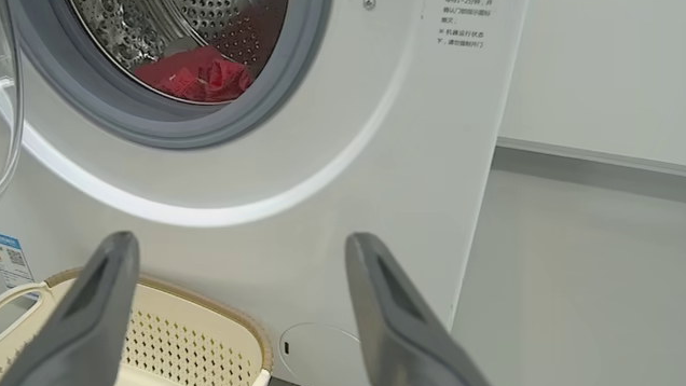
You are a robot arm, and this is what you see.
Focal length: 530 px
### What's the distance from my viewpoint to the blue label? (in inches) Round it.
~23 inches

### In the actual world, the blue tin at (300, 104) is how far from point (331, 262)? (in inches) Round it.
This image doesn't seem to have a blue tin in it.

